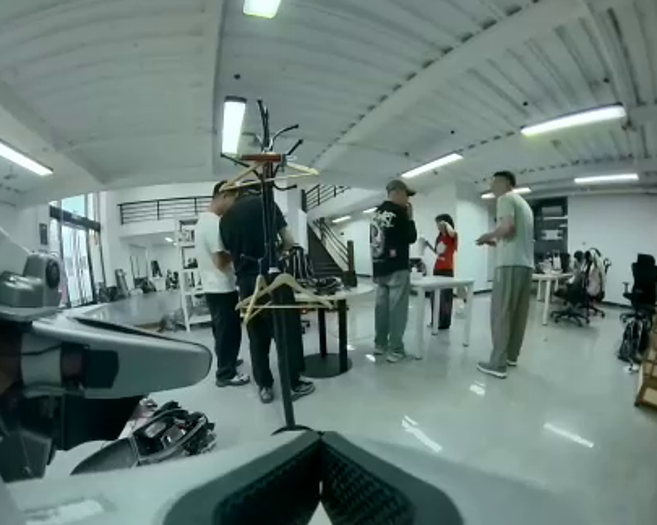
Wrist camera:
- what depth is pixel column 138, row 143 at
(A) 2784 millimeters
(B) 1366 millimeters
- (A) 2784 millimeters
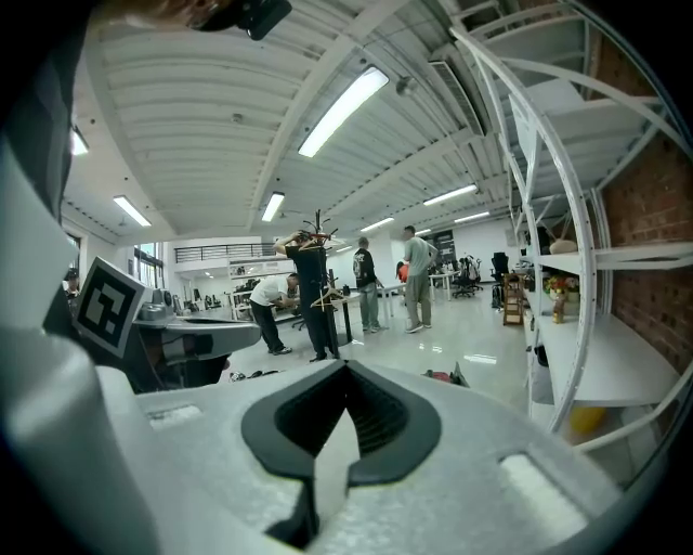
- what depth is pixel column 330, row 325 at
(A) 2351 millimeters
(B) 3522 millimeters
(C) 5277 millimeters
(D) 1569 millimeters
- (D) 1569 millimeters
